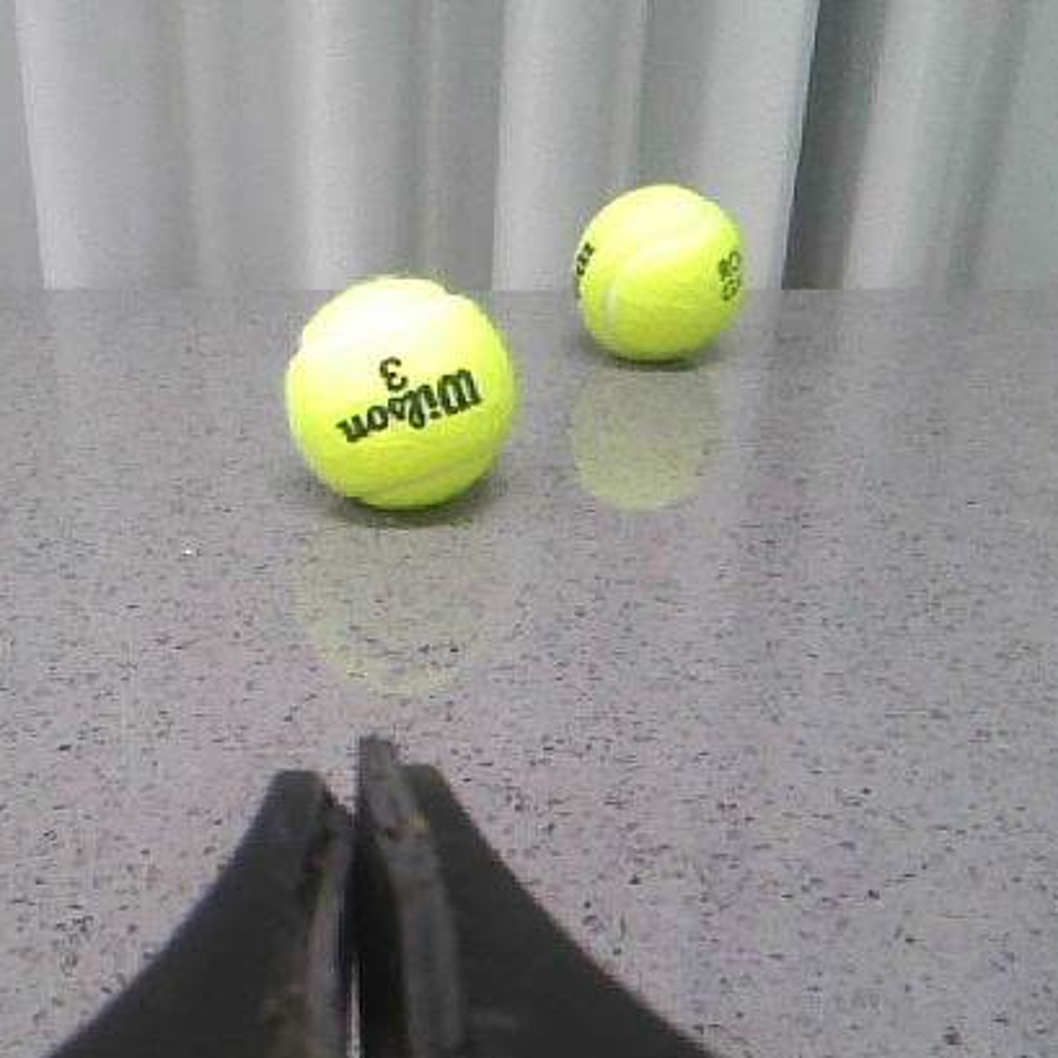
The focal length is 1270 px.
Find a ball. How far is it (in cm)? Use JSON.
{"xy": [402, 394], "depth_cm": 34.8}
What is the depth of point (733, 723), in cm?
27.4
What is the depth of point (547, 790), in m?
0.253
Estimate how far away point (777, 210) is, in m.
0.611
